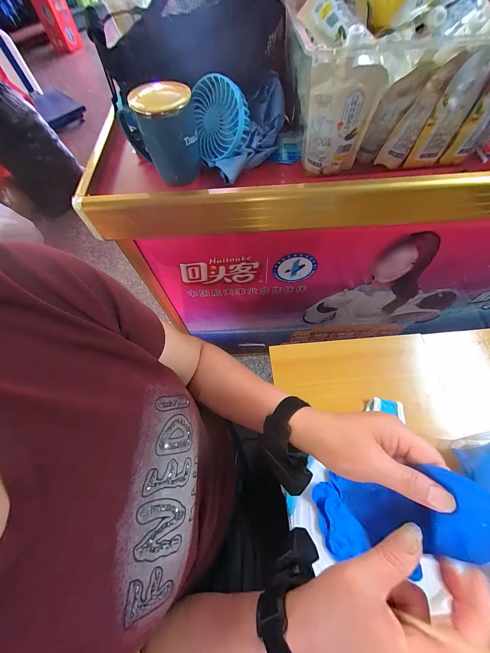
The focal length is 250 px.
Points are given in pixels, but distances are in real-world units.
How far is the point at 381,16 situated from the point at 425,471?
1.828ft

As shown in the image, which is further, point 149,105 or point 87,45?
point 87,45

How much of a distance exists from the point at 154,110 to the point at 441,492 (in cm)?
49.2

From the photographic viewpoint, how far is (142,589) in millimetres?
206

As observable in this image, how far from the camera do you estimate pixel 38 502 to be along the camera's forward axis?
0.17 meters

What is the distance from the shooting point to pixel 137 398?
0.24m

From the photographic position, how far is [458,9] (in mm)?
320

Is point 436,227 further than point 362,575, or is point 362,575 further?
point 436,227

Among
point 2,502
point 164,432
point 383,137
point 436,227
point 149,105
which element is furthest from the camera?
point 436,227

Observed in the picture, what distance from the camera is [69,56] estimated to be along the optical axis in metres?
1.74

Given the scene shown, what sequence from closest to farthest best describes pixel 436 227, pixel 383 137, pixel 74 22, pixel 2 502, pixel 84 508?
1. pixel 2 502
2. pixel 84 508
3. pixel 383 137
4. pixel 436 227
5. pixel 74 22

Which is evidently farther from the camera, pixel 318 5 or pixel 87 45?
pixel 87 45

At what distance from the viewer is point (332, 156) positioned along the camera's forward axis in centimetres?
35.7

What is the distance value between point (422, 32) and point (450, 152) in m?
0.16

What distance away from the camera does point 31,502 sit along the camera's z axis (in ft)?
0.55

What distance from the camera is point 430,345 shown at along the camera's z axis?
0.45 metres

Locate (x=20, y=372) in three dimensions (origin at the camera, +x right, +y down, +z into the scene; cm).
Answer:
(-16.0, 3.3, 17.5)

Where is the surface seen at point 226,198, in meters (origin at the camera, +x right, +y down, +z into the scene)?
(-0.026, -0.183, 0.352)

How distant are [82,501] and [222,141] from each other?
468 mm

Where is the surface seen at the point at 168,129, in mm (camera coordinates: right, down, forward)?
(-114, -291, 363)

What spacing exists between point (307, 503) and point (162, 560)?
223 millimetres

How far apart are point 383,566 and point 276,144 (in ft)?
1.76

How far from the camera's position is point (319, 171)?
38.6 centimetres
